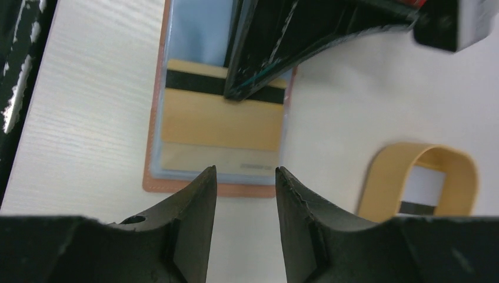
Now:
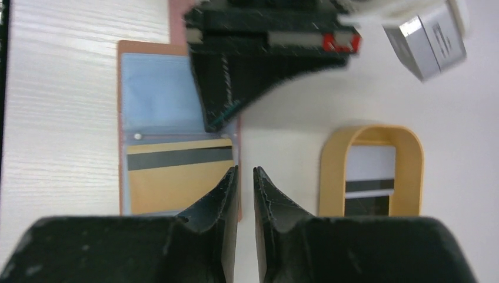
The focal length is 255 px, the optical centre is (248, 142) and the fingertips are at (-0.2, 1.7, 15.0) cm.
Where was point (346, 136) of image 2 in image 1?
[408, 151]
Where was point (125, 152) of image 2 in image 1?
[160, 100]
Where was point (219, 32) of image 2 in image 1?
out of view
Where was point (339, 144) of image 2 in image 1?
[397, 158]
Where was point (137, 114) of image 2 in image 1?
[181, 50]
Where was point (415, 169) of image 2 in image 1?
[465, 200]
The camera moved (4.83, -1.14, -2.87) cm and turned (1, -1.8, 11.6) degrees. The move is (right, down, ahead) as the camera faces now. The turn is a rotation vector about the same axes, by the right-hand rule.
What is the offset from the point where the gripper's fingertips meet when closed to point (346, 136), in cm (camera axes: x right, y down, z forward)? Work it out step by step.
In image 1: (408, 151)
Lens distortion: small
With the camera's turn undone = (408, 151) rotated by (-1, 1.8, -11.6) degrees = (418, 122)
Shift in x = 418 - 346 = 72 px
Pixels from centre = 418 - 248 = 170 px
Depth = (focal length * move right - pixels from centre * move ahead) / shift = (255 * 4.83 - 170 * (-2.87)) / 72 = (1231.65 - (-487.9)) / 72 = 1719.55 / 72 = 23.9 cm
Right of the camera = (x - centre x) * depth / focal length = (346 - 248) * 23.9 / 255 = 9.2 cm
Down from the camera = (y - centre y) * depth / focal length = (136 - 142) * 23.9 / 255 = -0.6 cm
From the fingertips = (right, down, depth) - fingertips = (9.2, -0.6, 23.9) - (-0.2, 1.7, 15.0) = (9.4, -2.3, 8.9) cm
Between the fingers? no
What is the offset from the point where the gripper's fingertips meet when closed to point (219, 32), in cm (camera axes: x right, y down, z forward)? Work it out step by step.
In image 1: out of view, so can't triangulate
Depth: about 14.1 cm
Right of the camera = (x - centre x) * depth / focal length = (219 - 248) * 14.1 / 255 = -1.6 cm
Down from the camera = (y - centre y) * depth / focal length = (32 - 142) * 14.1 / 255 = -6.1 cm
From the fingertips = (right, down, depth) - fingertips = (-1.6, -6.1, 14.1) - (-0.2, 1.7, 15.0) = (-1.4, -7.8, -0.9) cm
Between the fingers? no
